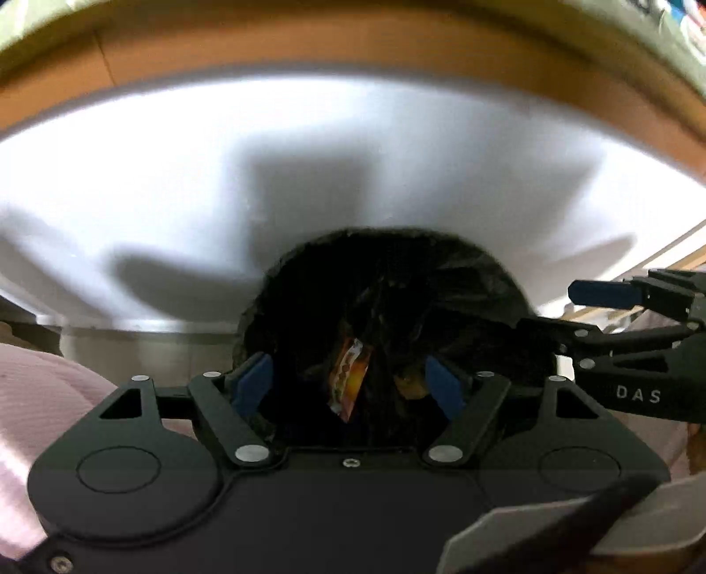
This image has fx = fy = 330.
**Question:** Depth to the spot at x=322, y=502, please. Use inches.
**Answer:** 1.8

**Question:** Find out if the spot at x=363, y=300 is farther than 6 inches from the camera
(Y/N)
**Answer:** Y.

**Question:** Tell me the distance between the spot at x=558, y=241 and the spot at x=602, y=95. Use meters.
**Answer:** 0.238

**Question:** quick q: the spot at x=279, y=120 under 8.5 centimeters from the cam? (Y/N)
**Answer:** N.

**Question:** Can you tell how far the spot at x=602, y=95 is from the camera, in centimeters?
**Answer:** 12.1

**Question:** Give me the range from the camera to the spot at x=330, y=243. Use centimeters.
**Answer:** 28.1

